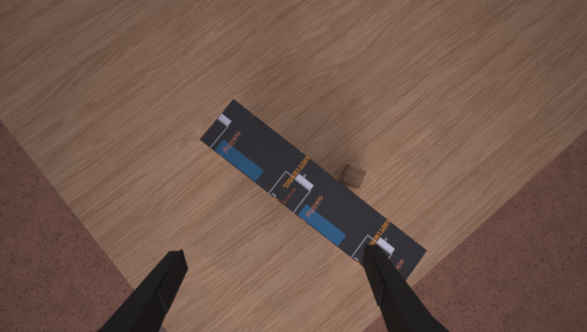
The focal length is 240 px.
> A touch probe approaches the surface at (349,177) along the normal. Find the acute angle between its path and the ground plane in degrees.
90 degrees
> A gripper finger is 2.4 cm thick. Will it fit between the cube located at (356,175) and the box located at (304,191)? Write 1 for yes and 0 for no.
1
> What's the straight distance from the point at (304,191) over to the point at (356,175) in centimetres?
23.1 cm
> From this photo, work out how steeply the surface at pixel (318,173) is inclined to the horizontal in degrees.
0 degrees
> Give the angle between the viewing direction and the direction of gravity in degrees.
5 degrees
